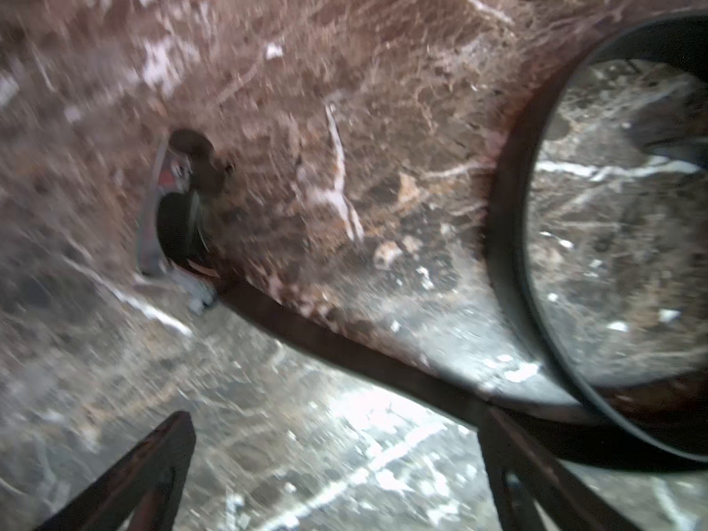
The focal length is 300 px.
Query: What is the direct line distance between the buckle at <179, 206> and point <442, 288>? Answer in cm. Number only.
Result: 14.1
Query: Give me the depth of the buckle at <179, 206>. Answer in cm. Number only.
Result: 13.0
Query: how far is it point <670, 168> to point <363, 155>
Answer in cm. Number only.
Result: 16.8
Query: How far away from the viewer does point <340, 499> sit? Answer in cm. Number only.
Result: 18.3
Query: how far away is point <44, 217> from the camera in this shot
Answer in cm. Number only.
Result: 16.1
